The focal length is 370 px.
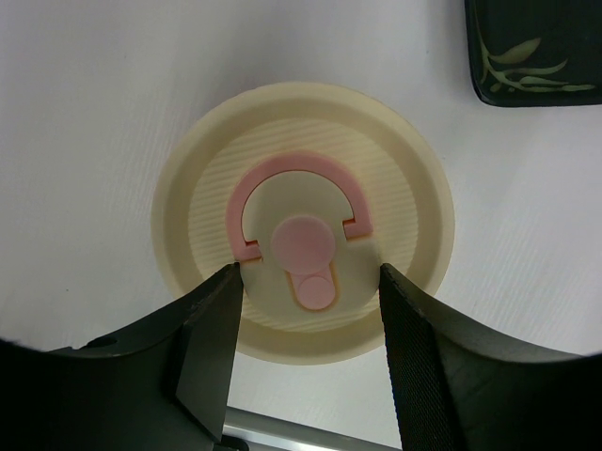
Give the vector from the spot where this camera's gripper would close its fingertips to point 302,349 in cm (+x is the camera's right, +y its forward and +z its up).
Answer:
(-0.2, 0.5, -3.3)

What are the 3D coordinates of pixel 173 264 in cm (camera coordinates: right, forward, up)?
(-5.1, 14.2, -1.5)

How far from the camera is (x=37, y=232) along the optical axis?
0.739ft

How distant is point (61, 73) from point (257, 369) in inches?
8.76

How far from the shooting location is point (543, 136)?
0.242 m

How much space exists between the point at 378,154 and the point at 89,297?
210mm

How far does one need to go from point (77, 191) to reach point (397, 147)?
195 mm

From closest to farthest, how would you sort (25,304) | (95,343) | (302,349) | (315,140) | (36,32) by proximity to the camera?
1. (95,343)
2. (315,140)
3. (302,349)
4. (36,32)
5. (25,304)

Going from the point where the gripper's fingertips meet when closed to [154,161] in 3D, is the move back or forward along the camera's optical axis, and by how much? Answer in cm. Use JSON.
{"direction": "forward", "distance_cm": 7.4}

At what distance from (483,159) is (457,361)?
211 millimetres

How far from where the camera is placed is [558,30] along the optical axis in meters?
0.219

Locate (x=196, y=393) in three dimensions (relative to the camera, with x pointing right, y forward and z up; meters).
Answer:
(-0.027, 0.091, -0.042)

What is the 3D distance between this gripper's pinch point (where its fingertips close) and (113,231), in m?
0.147

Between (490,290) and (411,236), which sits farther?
(490,290)

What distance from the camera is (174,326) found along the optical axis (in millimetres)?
85

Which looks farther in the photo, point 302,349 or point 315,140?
point 302,349

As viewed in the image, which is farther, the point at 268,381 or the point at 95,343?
the point at 268,381

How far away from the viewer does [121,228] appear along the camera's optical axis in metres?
0.230

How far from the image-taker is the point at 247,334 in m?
0.153

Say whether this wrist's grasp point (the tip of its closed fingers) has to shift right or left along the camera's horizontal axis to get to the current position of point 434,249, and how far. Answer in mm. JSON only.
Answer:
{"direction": "right", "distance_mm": 49}

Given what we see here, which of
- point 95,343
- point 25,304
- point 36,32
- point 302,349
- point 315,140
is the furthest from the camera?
point 25,304

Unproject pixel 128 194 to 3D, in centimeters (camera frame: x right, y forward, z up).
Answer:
(-11.0, 22.6, 1.9)

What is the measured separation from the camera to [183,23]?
20.8 cm

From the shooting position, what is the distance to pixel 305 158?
129 mm

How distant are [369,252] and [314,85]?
0.209 feet

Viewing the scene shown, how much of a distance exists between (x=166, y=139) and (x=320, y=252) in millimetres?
137

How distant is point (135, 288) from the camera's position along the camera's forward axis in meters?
0.239
